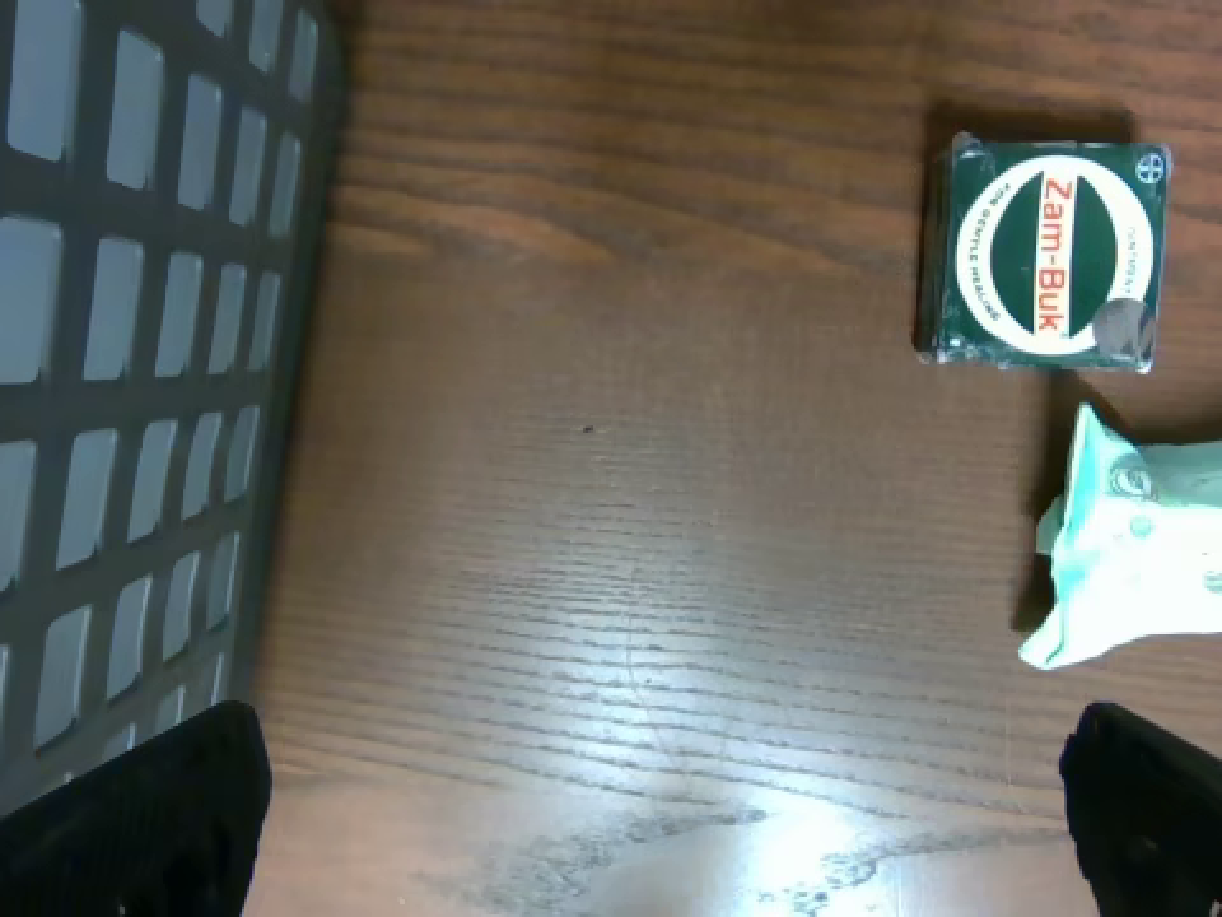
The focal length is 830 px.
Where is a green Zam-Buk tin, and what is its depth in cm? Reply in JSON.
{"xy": [1045, 227], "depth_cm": 23.1}
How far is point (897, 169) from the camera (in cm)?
25.7
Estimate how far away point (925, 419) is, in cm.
26.4
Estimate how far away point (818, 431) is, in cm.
26.7
